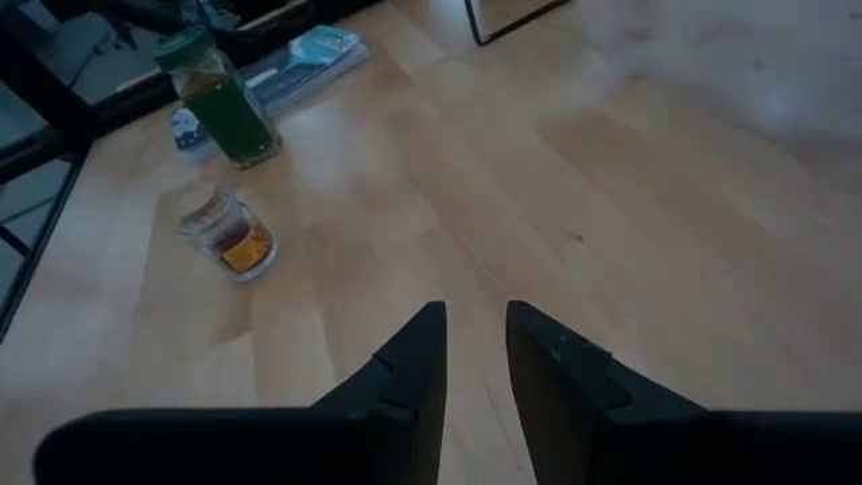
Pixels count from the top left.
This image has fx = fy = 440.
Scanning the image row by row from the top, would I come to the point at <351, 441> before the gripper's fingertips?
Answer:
no
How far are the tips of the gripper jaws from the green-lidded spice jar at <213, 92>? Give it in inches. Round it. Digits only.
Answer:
13
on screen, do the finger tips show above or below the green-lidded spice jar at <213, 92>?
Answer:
below
